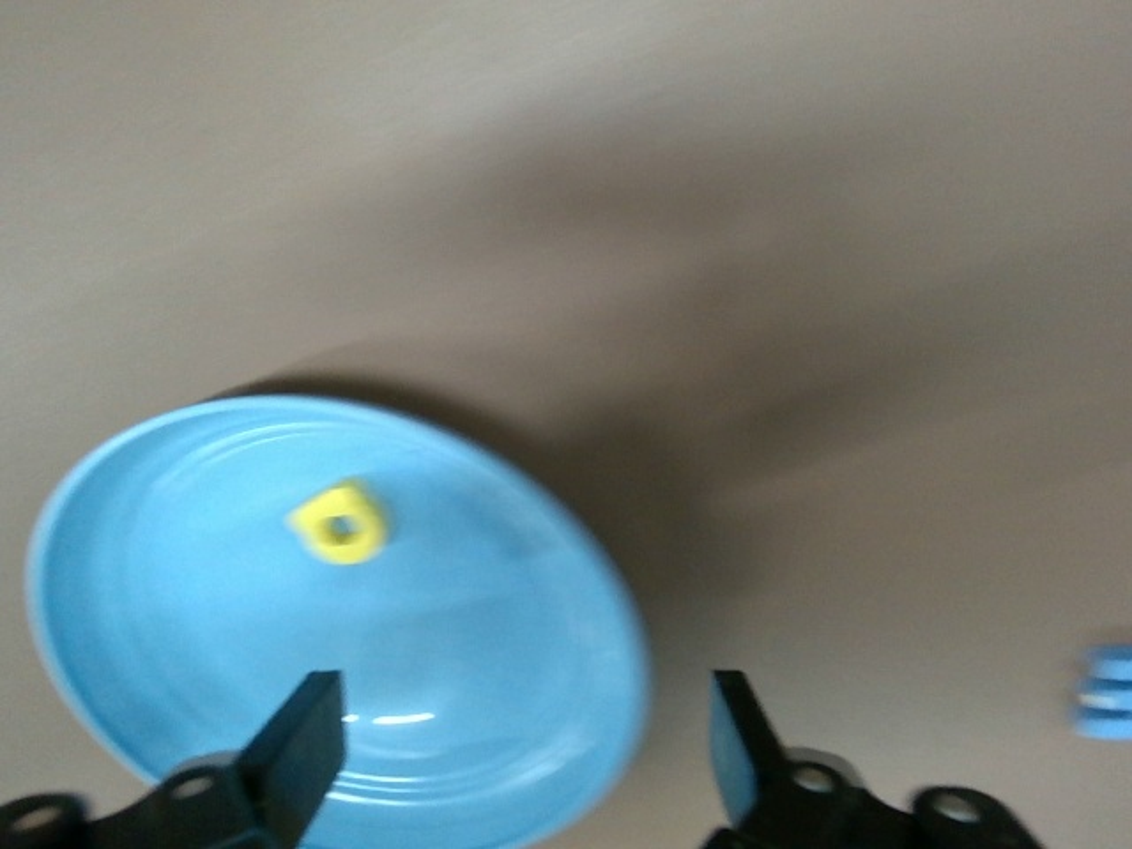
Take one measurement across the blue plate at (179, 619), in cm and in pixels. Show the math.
True size ≈ 19.4 cm
Edge pixels: (50, 500), (632, 751)
Size in pixels = √((632 − 50)² + (751 − 500)²) = 634 px
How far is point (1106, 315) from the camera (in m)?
0.18
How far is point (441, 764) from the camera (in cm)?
25.8
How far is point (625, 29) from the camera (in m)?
0.16
